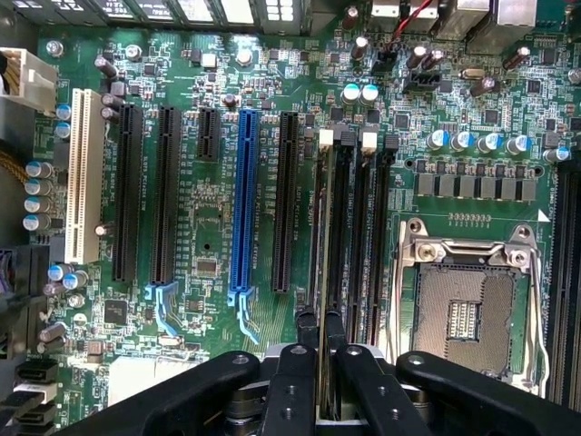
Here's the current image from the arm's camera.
The spot at pixel x=223, y=301 sits 7.3 inches from the camera.
From the viewpoint of this photo, the spot at pixel x=34, y=157 is 7.3 inches away.
The camera is separated from the spot at pixel x=153, y=88 by 7.3 inches.
From the lens, the spot at pixel x=23, y=243 is about 7.4 inches away.
In this image, the depth of the spot at pixel x=356, y=279 is roughly 7.1 inches.
Seen from the camera, the spot at pixel x=110, y=63 lies at a depth of 7.1 inches.
The spot at pixel x=550, y=89 sits 7.1 inches from the camera.
